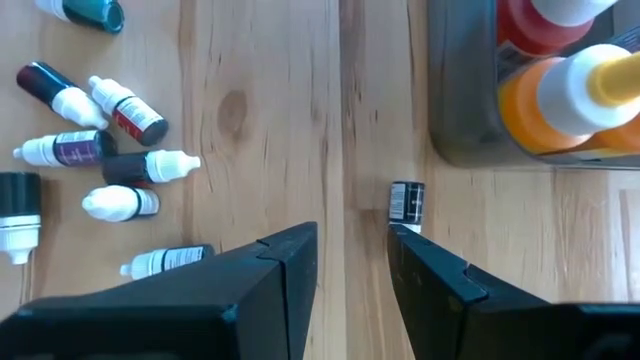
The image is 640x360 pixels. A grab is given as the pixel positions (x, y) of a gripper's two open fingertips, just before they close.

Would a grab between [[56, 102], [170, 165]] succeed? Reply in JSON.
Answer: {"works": false, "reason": "too_narrow"}

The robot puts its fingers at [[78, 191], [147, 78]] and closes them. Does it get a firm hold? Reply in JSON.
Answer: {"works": true}

